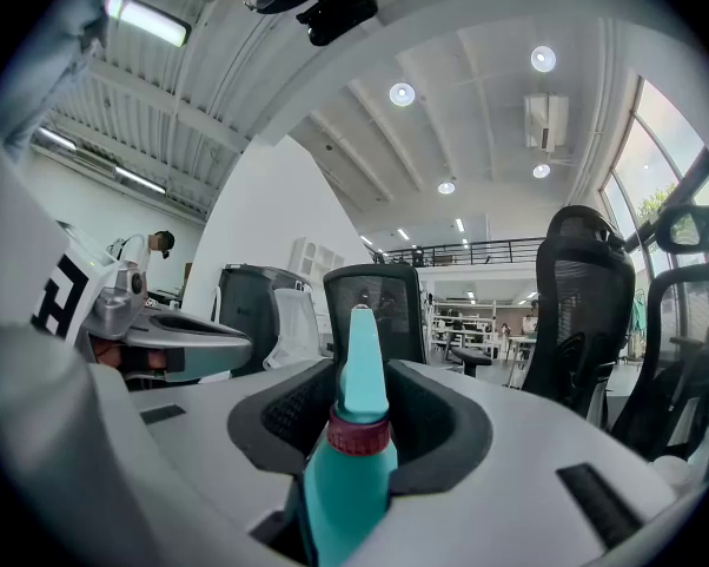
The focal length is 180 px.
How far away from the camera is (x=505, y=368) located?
9.443 ft

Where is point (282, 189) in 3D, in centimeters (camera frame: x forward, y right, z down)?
(243.3, -112.1, -143.6)

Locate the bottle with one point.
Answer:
[344,473]

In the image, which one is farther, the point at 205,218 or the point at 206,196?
the point at 205,218

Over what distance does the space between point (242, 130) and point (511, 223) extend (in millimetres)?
6201

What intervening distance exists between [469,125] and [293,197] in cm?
444.5

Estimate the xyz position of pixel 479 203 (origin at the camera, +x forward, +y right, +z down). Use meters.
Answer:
(4.380, 3.770, -2.389)

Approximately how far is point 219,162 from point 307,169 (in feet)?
5.02

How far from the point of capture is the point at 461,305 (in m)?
4.85

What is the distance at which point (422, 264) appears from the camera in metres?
5.45

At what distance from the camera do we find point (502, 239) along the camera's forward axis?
13.231ft

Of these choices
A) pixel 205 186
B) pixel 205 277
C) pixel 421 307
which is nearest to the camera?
pixel 421 307

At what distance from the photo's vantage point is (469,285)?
4.47 metres

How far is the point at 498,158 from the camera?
3262 mm

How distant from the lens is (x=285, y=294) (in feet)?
3.21

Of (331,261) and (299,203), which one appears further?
(331,261)

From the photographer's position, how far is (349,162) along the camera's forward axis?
515.6cm

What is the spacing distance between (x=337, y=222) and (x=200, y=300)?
9.581 ft
